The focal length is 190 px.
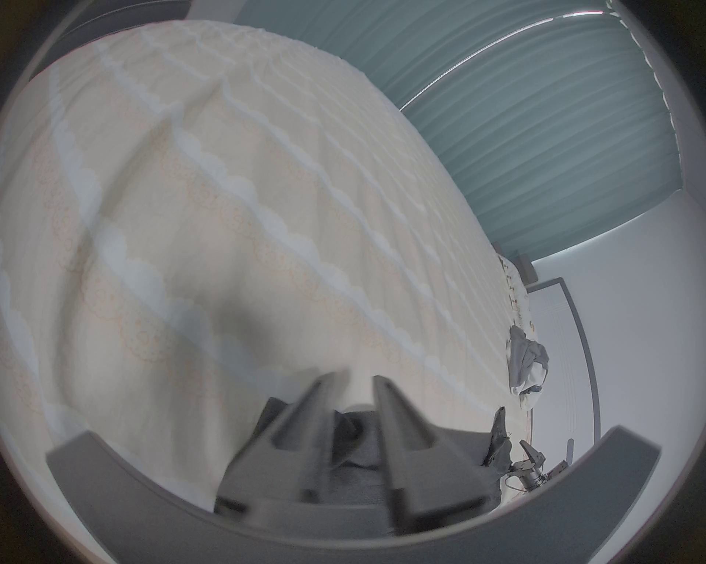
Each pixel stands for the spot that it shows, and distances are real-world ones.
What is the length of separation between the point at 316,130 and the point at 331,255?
16.5cm

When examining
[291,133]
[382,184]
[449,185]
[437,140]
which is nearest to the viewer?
[291,133]

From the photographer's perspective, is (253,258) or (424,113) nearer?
(253,258)

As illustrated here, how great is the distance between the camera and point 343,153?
0.201m

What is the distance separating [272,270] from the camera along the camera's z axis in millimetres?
106

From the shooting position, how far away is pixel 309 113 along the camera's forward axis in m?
0.187

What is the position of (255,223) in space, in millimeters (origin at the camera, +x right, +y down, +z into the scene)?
(-59, -36, 106)

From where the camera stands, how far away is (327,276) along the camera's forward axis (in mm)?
131

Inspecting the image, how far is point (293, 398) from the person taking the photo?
8.9cm

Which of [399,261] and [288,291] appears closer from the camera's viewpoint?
[288,291]

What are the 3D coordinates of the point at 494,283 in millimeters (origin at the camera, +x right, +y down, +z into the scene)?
(584, 5, 669)

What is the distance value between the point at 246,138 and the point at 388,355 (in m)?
0.209

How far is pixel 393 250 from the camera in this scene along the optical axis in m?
0.199

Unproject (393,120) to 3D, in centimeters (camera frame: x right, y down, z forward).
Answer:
(13.3, -51.3, 48.7)

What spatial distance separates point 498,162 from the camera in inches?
38.31

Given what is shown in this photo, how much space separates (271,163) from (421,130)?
4.577 feet

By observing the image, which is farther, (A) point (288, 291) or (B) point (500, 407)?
(B) point (500, 407)

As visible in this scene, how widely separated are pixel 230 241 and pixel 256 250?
0.016 metres

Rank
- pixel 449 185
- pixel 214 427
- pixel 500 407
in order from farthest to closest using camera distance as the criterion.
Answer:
1. pixel 449 185
2. pixel 500 407
3. pixel 214 427

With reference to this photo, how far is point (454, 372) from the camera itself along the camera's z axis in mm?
213

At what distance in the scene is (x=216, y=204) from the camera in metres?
0.092

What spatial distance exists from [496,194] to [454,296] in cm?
143.8

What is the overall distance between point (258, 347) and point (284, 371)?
0.018m
